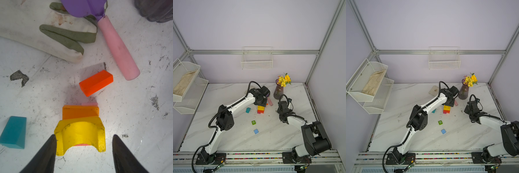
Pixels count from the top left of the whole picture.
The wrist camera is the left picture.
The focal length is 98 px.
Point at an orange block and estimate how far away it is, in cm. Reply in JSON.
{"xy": [79, 111], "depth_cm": 15.3}
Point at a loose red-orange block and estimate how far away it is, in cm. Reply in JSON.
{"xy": [96, 83], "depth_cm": 15.2}
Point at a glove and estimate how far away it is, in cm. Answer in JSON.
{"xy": [9, 22], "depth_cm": 15.8}
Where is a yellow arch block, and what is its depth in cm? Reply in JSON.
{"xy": [79, 131], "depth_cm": 12.4}
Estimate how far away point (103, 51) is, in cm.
17.6
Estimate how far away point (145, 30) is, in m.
0.176
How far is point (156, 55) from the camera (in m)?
0.180
